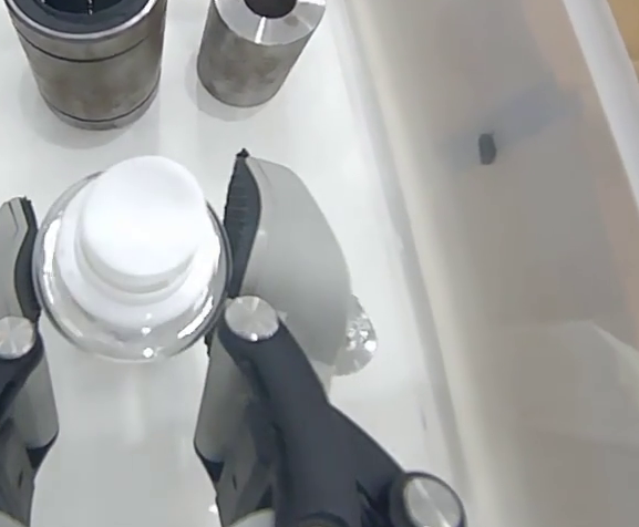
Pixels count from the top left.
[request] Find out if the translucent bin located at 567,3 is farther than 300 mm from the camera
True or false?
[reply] False.
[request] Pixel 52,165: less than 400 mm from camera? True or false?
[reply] True.
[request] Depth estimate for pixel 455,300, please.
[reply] 214 mm.
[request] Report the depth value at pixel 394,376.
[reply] 221 mm.
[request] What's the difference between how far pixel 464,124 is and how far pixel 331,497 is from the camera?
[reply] 118 mm.
